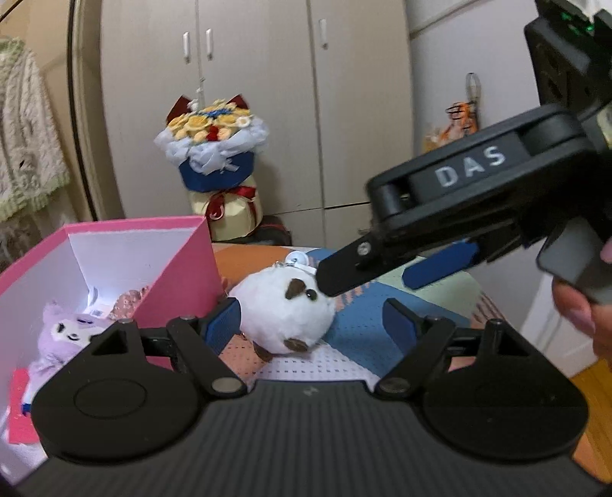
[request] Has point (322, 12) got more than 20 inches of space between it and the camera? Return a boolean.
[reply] True
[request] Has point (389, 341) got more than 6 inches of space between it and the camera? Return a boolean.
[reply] True
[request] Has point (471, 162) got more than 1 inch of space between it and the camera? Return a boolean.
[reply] True
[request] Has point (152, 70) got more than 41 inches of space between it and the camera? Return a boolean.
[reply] False
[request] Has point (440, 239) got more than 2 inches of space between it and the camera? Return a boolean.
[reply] True
